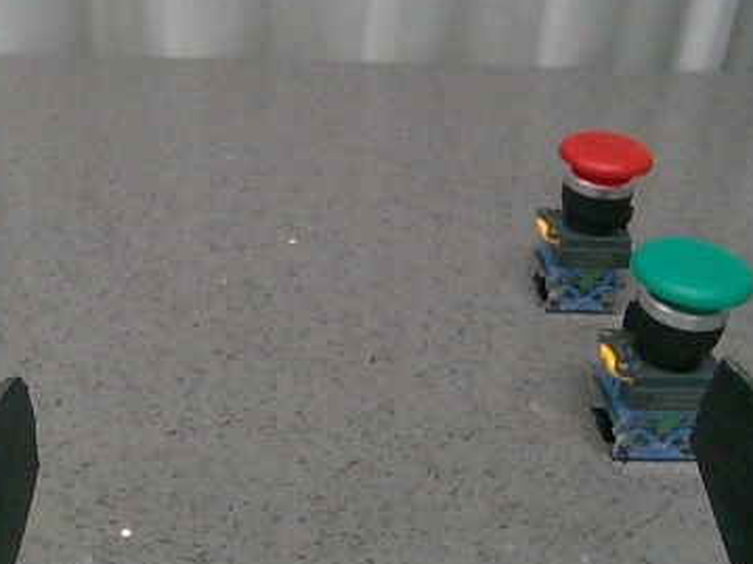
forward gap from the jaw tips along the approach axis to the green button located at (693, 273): 15.0 centimetres
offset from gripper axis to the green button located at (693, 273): 12.8 centimetres right; 8.2 centimetres down
